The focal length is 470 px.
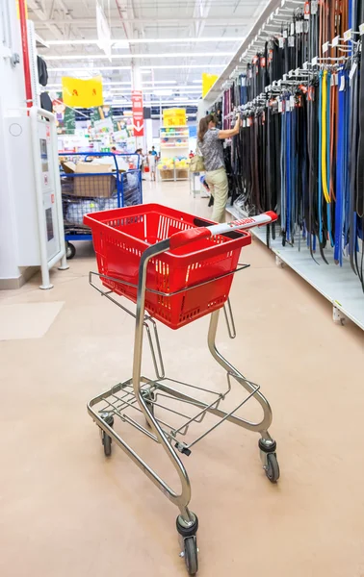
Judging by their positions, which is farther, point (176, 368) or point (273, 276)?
point (273, 276)

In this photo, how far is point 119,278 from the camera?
5.95 feet

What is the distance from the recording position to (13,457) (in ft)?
6.59

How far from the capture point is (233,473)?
1.88 metres

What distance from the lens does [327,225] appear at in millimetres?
3723

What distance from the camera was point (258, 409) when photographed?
2.33 meters

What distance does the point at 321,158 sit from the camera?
368 centimetres

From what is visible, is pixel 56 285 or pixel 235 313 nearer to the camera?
pixel 235 313

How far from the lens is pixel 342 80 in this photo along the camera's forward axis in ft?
10.4

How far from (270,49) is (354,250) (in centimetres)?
259

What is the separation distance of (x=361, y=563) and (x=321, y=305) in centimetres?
248

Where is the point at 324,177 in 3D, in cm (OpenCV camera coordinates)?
(110, -86, 365)

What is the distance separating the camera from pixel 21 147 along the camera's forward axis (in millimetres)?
4297

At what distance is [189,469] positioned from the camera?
191 cm

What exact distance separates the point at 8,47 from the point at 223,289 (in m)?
3.79

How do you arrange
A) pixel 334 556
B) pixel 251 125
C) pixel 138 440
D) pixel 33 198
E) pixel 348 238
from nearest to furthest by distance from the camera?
1. pixel 334 556
2. pixel 138 440
3. pixel 348 238
4. pixel 33 198
5. pixel 251 125

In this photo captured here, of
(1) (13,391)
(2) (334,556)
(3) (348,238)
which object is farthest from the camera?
(3) (348,238)

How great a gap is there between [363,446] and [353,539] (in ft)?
1.74

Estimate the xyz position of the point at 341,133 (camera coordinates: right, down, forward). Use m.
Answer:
(1.12, -1.09, 3.30)

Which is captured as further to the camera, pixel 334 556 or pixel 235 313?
pixel 235 313

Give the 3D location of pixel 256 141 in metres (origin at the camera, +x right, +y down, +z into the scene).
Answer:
(0.85, -1.66, 5.33)

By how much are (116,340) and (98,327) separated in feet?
1.05

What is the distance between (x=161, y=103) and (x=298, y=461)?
2903 cm
